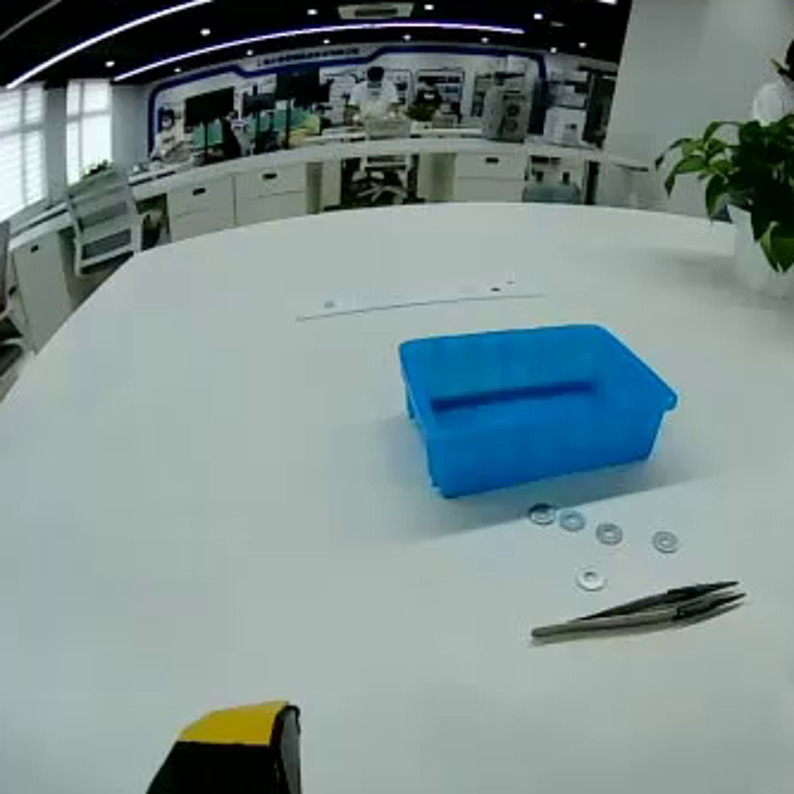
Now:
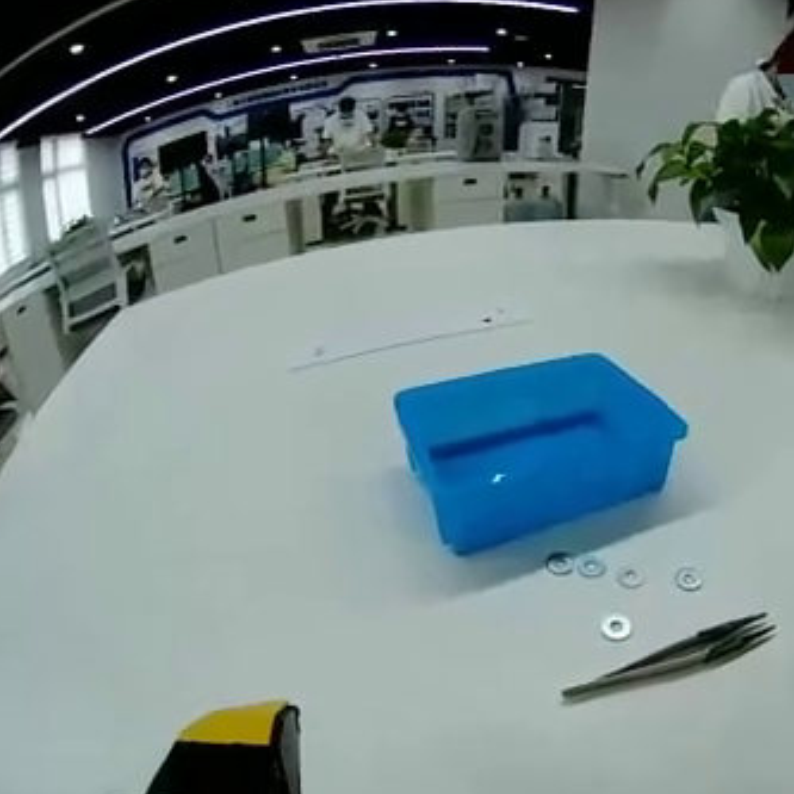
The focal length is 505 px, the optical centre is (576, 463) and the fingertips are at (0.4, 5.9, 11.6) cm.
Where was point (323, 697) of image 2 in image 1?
[305, 635]
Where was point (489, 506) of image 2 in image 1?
[481, 457]
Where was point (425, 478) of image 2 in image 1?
[422, 425]
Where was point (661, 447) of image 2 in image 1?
[651, 416]
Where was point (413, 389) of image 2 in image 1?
[417, 341]
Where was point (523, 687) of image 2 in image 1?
[498, 628]
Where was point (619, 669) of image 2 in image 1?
[589, 616]
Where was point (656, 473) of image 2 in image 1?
[644, 441]
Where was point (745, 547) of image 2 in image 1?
[726, 518]
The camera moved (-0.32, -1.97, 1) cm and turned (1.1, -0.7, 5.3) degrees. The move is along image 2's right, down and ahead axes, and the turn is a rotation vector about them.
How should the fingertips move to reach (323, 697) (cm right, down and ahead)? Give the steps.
Same point in image 1: (305, 635)
Lens distortion: too large to triangulate
Depth ≈ 21.3 cm
Right of the camera ≈ -12.9 cm
Down from the camera ≈ 11.9 cm
Offset = (right, down, depth) - fingertips = (-12.9, 11.9, 21.3) - (0.4, 5.9, 11.6) = (-13.3, 6.0, 9.7) cm
Between the fingers? no
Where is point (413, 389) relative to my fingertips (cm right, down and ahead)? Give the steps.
Same point in image 1: (417, 341)
Lens distortion: too large to triangulate
Depth ≈ 33.2 cm
Right of the camera ≈ -11.2 cm
Down from the camera ≈ -5.0 cm
Offset = (right, down, depth) - fingertips = (-11.2, -5.0, 33.2) - (0.4, 5.9, 11.6) = (-11.6, -10.9, 21.6) cm
Between the fingers? no
